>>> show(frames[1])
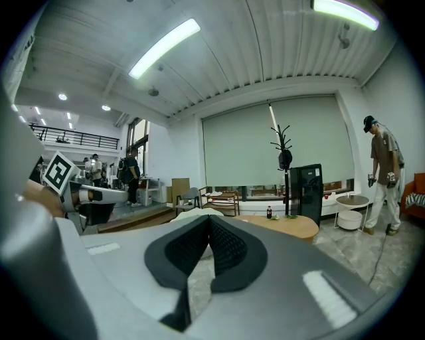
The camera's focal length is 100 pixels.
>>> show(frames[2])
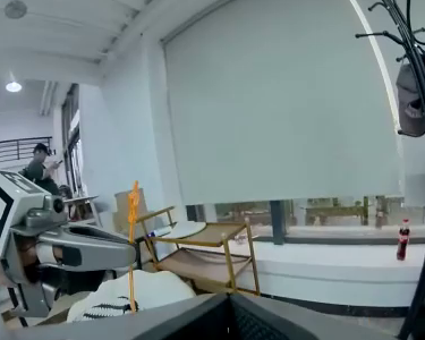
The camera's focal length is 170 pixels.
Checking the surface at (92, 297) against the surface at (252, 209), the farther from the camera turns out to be the surface at (252, 209).
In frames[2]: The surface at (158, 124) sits one hundred fifty-eight centimetres from the camera.
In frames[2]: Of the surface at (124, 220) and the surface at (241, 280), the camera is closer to the surface at (241, 280).
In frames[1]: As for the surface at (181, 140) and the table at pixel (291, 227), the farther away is the surface at (181, 140).
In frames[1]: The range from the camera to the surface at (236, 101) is one hundred ninety-eight centimetres.
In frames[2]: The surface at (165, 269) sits ninety-seven centimetres from the camera.
